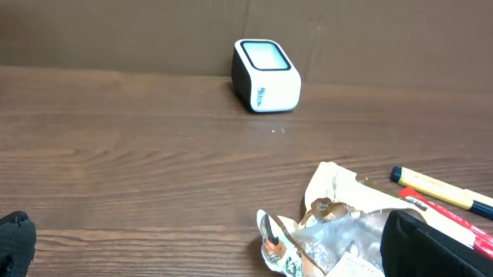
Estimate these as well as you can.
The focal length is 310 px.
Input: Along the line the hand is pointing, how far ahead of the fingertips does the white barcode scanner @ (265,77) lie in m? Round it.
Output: About 0.39 m, forward only.
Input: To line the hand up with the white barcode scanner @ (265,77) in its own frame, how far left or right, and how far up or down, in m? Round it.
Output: Shift 0.10 m right and 0.08 m down.
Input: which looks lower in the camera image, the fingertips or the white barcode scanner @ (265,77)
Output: The fingertips are lower in the camera image.
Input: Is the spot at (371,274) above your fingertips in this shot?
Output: No.
